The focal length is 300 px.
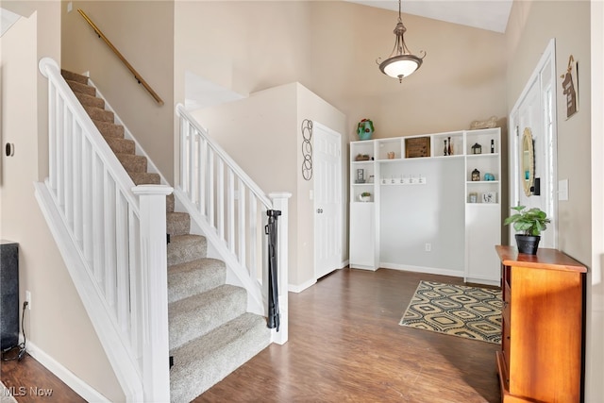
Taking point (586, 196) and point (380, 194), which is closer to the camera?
point (586, 196)

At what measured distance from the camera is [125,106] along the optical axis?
11.8ft

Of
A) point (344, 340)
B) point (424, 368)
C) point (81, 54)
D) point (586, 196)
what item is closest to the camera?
point (586, 196)

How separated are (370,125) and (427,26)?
171cm

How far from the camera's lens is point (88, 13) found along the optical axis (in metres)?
3.99

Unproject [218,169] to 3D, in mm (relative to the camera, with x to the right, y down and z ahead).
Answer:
(-786, -302, 2801)

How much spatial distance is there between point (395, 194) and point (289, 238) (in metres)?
2.08

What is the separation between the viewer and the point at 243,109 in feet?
13.9

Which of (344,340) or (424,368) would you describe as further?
(344,340)

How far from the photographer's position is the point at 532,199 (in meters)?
2.77

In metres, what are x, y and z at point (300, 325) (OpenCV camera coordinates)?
(-0.01, 1.19, 2.87)

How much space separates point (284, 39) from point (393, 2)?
1766 millimetres

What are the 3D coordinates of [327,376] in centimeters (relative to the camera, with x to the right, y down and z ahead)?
(17, 121, 205)

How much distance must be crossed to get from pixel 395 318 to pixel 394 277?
4.92 ft

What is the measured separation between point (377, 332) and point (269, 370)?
1.08 m

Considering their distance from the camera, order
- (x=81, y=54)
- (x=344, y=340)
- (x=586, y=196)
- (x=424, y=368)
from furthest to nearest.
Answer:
(x=81, y=54) > (x=344, y=340) > (x=424, y=368) > (x=586, y=196)

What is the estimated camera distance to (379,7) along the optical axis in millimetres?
4895

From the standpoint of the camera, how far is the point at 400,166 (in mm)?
4875

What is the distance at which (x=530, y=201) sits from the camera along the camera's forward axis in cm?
287

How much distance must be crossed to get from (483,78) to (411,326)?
3668 millimetres

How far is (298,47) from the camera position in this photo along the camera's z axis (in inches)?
211

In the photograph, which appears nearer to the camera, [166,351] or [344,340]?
[166,351]

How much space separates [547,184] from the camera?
232cm
